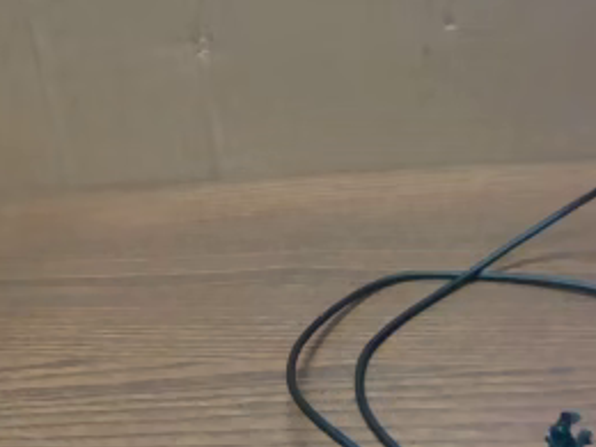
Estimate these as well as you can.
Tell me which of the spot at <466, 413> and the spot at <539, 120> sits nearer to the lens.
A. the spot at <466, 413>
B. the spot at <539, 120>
A
